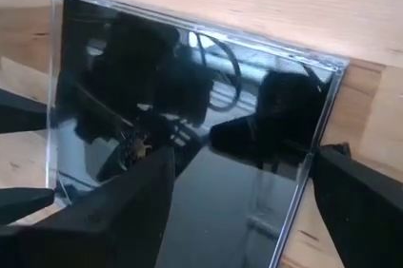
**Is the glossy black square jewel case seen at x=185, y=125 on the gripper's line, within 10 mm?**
No.

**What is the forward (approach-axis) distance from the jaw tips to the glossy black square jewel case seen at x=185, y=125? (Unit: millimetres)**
19 mm.

